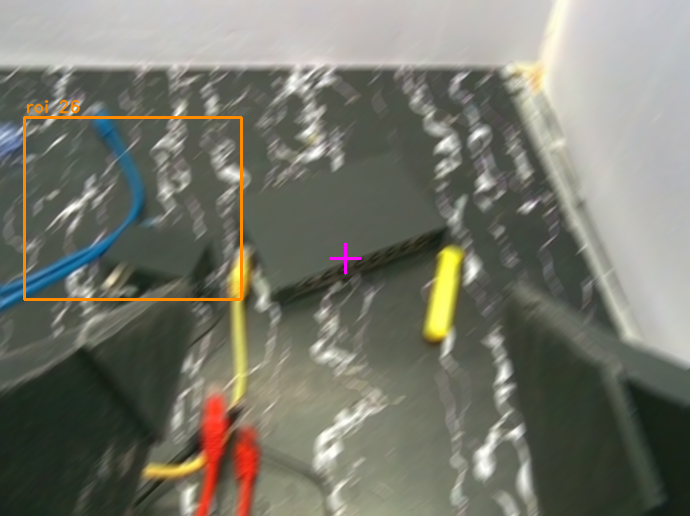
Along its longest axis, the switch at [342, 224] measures 15.8 centimeters.
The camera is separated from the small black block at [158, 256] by 41.6 centimeters.
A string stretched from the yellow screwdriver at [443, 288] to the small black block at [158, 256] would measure 22.2 centimeters.
